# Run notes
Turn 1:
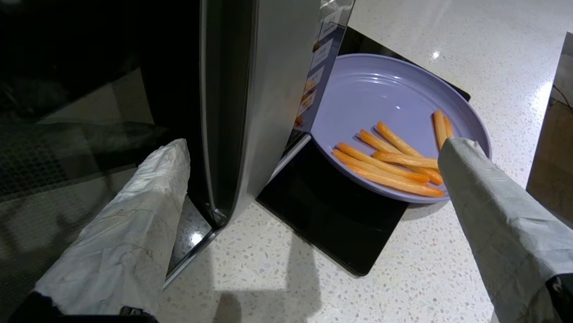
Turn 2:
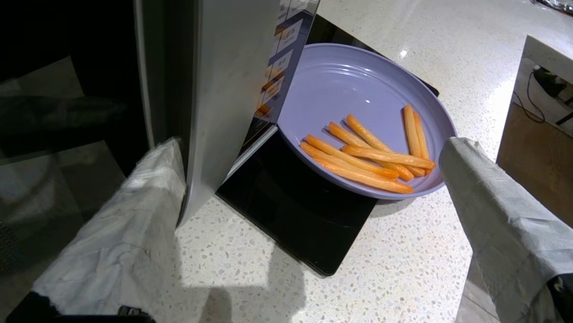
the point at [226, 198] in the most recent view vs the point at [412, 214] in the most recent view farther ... the point at [412, 214] in the most recent view
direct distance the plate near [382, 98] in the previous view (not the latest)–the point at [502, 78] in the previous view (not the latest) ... 237 mm
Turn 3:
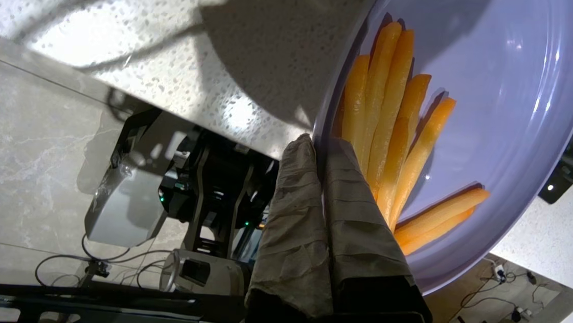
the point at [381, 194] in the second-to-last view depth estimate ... 262 mm
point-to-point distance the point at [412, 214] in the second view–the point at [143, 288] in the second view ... 269 mm
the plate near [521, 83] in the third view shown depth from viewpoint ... 192 mm
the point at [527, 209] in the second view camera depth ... 85 mm
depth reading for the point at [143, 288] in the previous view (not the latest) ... 76 mm
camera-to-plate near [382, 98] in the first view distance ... 374 mm
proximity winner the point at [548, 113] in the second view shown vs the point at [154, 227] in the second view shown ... the point at [154, 227] in the second view shown
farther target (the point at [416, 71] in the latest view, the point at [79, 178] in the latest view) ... the point at [79, 178] in the latest view
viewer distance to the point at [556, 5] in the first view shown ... 689 mm
